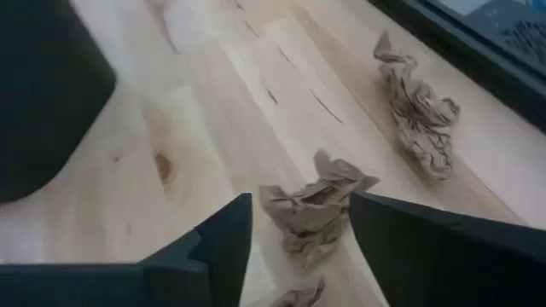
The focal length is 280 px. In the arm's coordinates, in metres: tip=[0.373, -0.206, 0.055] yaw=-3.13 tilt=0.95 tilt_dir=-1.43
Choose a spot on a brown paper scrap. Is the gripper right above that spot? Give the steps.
Brown paper scrap: pixel (315, 209)
Going straight down, the gripper lands at: (310, 240)
Gap right in the image ≈ 0.005 m
Gap up in the image ≈ 0.010 m
Image right, in the arm's axes = (cos(yaw), sin(yaw)) = (cos(-3.13), sin(-3.13)) = (-1.000, -0.012)
Image up, in the arm's axes = (-sin(yaw), cos(yaw)) = (0.012, -1.000)
Move = gap right * image right + gap up * image up = 0.005 * (-1.000, -0.012) + 0.010 * (0.012, -1.000) = (-0.005, -0.010) m
Target = tip + move = (0.373, -0.206) + (-0.005, -0.010) = (0.368, -0.216) m
Distance to move = sqrt((-0.005)^2 + (-0.010)^2) = 0.011 m
Lined up (within 0.02 m)? 0.011 < 0.02, so yes
